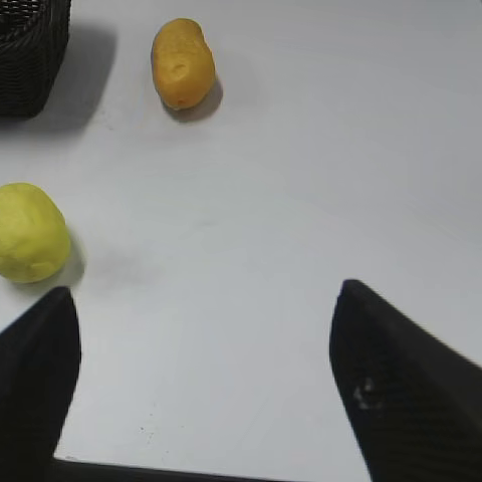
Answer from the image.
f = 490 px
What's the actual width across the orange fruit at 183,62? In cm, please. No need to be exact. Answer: Maybe 6 centimetres.
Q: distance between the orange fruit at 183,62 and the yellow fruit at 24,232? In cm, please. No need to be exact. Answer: My estimate is 23 centimetres.
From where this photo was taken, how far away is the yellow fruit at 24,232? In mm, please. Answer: About 356 millimetres from the camera.
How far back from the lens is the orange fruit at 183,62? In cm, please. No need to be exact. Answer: The orange fruit at 183,62 sits about 48 centimetres away.
